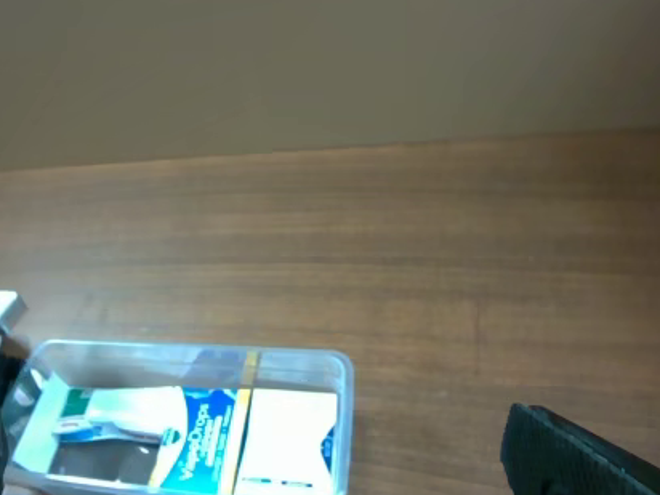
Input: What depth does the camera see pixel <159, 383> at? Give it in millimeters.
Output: 518mm
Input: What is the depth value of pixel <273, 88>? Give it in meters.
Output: 0.735m
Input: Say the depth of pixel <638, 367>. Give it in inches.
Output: 20.7in
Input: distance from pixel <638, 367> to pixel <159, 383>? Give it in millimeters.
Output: 462mm
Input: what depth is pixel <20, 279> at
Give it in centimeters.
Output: 69.4cm
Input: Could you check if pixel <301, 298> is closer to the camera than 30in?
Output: yes
